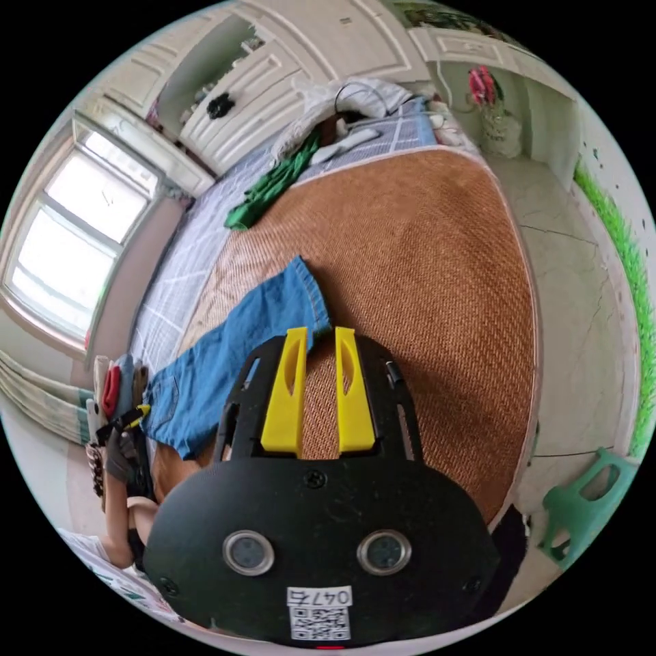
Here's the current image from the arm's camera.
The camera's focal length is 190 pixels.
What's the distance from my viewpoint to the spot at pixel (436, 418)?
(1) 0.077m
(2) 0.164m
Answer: 2
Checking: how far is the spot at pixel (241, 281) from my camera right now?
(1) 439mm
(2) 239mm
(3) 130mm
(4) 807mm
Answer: 1
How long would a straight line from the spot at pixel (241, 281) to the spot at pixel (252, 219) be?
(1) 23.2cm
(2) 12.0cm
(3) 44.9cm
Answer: 1
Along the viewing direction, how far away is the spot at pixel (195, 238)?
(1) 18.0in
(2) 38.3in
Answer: 2
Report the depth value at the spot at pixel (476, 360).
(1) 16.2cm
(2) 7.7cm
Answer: 1
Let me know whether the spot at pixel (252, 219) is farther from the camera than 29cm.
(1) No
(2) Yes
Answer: 2
